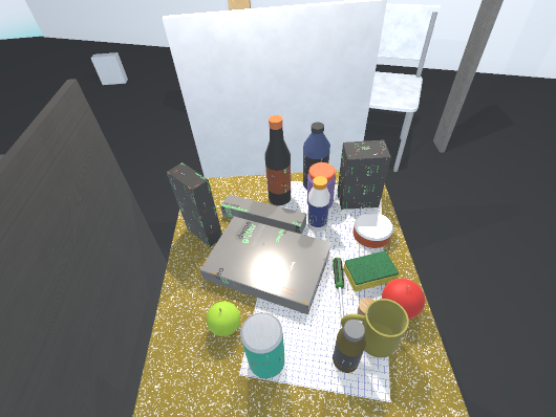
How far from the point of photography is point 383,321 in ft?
2.067

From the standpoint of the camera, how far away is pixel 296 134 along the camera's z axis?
1.138 m

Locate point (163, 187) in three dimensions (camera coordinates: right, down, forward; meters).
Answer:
(-0.781, -0.146, 2.291)

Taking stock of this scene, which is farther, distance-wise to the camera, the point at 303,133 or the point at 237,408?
the point at 303,133

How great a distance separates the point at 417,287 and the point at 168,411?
48.2 centimetres

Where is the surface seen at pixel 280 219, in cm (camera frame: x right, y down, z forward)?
(0.6, 2.6, 78.8)

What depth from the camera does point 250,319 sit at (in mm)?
529

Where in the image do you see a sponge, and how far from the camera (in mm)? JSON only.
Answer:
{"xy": [369, 270], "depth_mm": 689}

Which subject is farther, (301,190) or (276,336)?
(301,190)

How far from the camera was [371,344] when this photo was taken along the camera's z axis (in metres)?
0.574

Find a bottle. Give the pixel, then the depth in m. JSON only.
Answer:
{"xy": [315, 150], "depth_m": 0.816}

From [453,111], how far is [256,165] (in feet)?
5.223

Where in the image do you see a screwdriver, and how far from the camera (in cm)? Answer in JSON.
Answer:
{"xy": [339, 281], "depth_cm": 69.0}

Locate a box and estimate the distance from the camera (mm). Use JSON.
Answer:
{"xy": [195, 203], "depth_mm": 688}

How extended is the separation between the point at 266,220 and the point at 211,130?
463 mm

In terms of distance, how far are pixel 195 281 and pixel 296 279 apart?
0.726 ft

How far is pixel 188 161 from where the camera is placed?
2.473 m

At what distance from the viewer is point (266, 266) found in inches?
27.61

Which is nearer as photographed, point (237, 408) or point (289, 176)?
point (237, 408)

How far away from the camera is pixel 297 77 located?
1.001 metres

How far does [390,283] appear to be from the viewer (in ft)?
2.094
